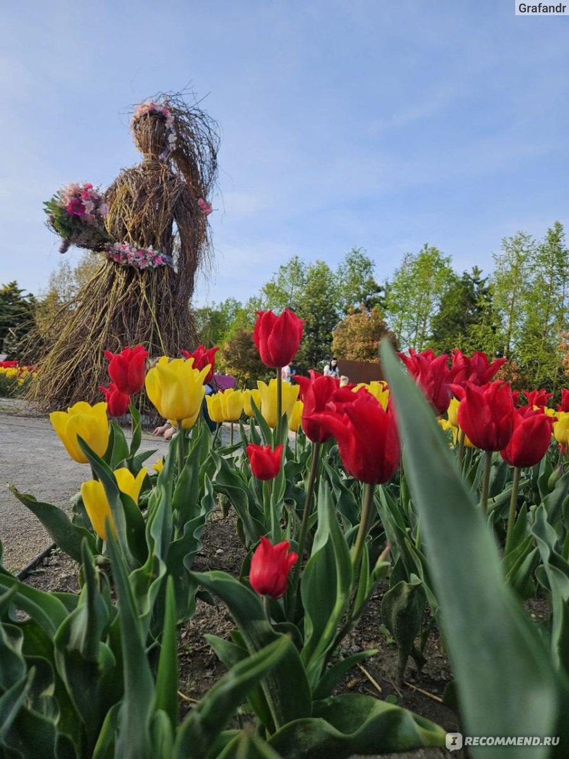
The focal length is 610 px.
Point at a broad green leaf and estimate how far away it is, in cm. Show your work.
Position in the image: (325, 586)
Edges: (312, 686), (326, 484)
Span in pixels = sqrt((326 - 312)**2 + (686 - 484)**2) = 202 px
Actual span ~ 17.8 cm
Depth = focal length * actual span / span in pixels = 610 * 17.8 / 202 = 53.8 cm
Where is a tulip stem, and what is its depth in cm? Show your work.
Position in the image: (305, 524)
Edges: (289, 618), (317, 443)
Span in pixels = sqrt((317 - 289)**2 + (618 - 443)**2) = 177 px
Actual span ~ 17.9 cm
Depth = focal length * actual span / span in pixels = 610 * 17.9 / 177 = 61.7 cm
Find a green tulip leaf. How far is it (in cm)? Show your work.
Position in the image: (255, 638)
Edges: (219, 572), (304, 716)
Span in pixels = sqrt((304 - 219)**2 + (716 - 572)**2) = 167 px
Actual span ~ 13.4 cm
Depth = focal length * actual span / span in pixels = 610 * 13.4 / 167 = 48.9 cm
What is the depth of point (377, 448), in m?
0.505
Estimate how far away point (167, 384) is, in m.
0.686
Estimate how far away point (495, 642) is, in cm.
36.7
